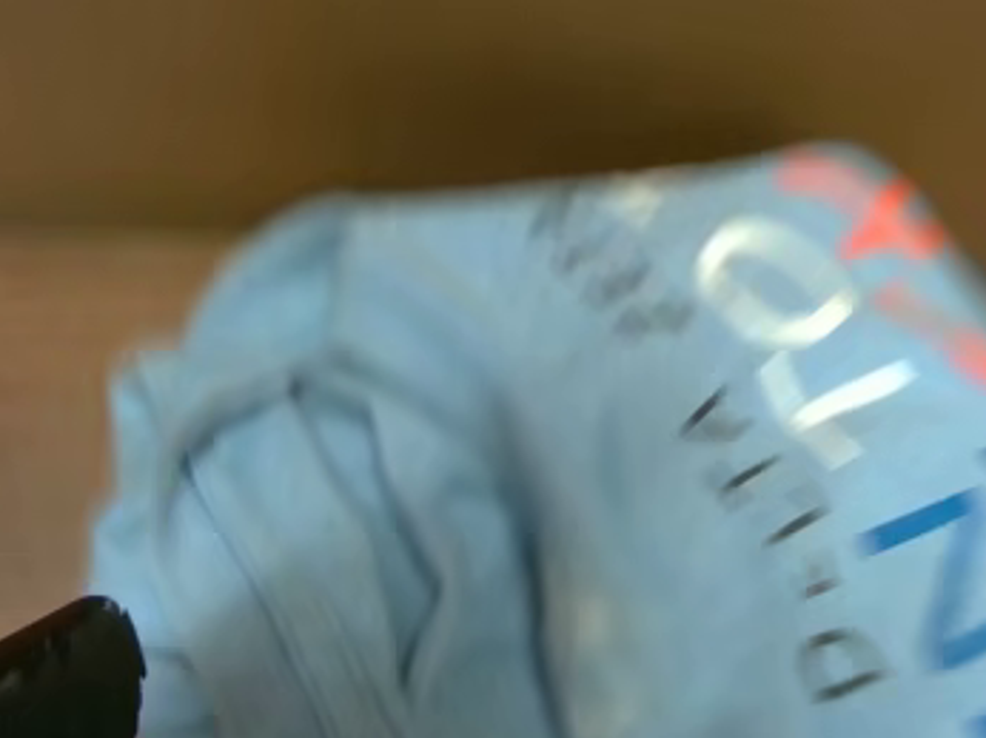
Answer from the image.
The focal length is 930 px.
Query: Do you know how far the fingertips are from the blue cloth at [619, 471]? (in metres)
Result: The gap is 0.103 meters.
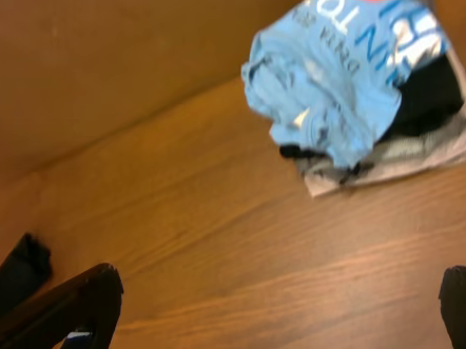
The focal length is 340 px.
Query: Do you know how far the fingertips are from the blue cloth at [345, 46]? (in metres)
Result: The gap is 0.373 meters.
